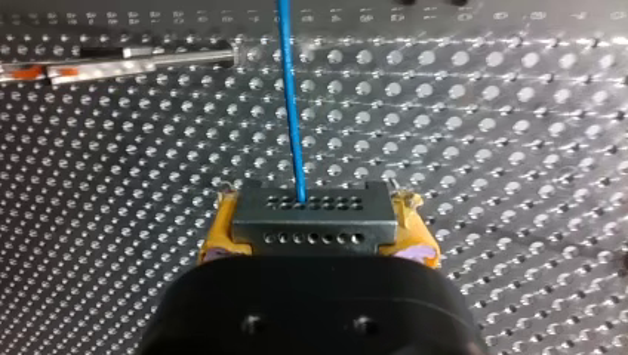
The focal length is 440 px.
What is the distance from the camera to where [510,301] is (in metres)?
0.316

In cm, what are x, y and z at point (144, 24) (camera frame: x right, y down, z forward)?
(-12.8, -12.1, 33.9)

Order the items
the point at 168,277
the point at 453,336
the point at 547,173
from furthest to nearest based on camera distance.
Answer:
the point at 168,277 → the point at 547,173 → the point at 453,336

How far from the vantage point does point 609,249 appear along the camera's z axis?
0.931 feet

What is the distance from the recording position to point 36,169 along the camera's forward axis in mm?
426

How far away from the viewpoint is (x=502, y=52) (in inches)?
10.54

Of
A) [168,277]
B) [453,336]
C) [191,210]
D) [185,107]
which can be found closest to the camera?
[453,336]

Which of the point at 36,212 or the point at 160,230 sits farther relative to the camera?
the point at 36,212

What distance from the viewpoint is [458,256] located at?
318 mm

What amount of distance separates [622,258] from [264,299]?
292 mm

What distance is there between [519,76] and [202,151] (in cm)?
23.6

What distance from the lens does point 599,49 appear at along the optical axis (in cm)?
25.2

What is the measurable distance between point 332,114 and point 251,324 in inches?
9.97

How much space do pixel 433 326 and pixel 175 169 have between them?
33.2 cm

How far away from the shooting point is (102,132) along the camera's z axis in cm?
38.6

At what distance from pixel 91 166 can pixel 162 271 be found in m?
0.115

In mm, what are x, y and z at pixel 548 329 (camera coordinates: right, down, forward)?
(167, 103, 314)

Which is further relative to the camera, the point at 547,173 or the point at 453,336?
the point at 547,173

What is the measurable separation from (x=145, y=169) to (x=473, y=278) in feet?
0.915

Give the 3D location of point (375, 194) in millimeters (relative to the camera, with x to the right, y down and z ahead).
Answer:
(18, 3, 126)

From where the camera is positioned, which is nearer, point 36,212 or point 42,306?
point 36,212

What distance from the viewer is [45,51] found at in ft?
1.239

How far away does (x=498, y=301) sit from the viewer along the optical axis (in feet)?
1.046
